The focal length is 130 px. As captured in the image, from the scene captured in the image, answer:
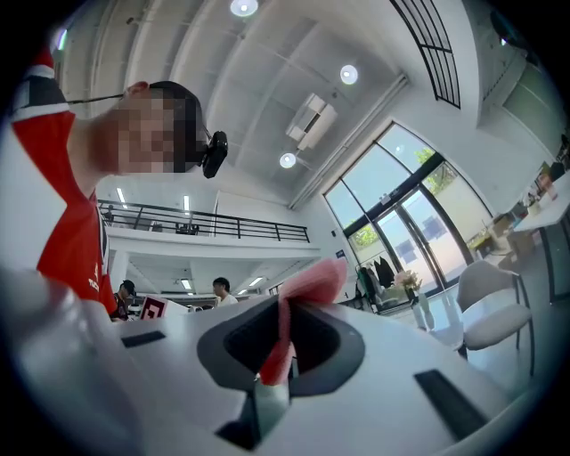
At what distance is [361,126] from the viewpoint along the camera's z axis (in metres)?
3.178

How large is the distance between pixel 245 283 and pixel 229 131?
19.029 ft

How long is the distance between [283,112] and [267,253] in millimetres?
4481

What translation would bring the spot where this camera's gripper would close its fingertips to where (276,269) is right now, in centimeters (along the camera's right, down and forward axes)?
(-40.0, 161.4, 528.0)

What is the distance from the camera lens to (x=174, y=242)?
2.391 m

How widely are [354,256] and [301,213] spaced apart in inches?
110.72

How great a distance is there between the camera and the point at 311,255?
14.513 ft

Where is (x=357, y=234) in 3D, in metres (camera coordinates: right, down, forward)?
(2.167, 0.171, 3.803)

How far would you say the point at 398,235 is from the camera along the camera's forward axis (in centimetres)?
285.1

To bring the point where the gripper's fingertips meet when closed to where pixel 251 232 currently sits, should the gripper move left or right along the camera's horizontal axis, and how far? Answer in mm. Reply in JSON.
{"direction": "left", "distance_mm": 1037}

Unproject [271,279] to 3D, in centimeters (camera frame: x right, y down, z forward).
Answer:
(-76.5, 252.6, 648.5)

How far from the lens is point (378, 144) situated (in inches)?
130.34

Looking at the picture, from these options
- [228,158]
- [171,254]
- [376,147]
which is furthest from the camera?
[228,158]

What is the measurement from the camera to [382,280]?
275.0 centimetres

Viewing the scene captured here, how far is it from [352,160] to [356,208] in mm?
1648

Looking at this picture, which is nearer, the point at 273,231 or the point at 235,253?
the point at 235,253

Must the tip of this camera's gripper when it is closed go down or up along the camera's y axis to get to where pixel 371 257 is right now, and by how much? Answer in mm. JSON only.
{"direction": "down", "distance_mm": 744}

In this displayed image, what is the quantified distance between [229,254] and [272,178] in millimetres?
3806

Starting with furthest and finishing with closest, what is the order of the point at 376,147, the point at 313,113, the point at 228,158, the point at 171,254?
the point at 228,158 → the point at 376,147 → the point at 313,113 → the point at 171,254

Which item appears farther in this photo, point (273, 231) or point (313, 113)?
point (273, 231)

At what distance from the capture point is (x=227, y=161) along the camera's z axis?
15.060 feet

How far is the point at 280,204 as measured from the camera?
5.628m

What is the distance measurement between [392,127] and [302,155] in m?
3.219

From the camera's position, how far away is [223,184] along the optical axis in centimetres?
461.4

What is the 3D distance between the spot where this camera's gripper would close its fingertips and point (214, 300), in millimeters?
3244

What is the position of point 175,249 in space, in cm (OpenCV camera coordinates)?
(-235.5, 44.3, 236.9)

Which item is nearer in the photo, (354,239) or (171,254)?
(171,254)
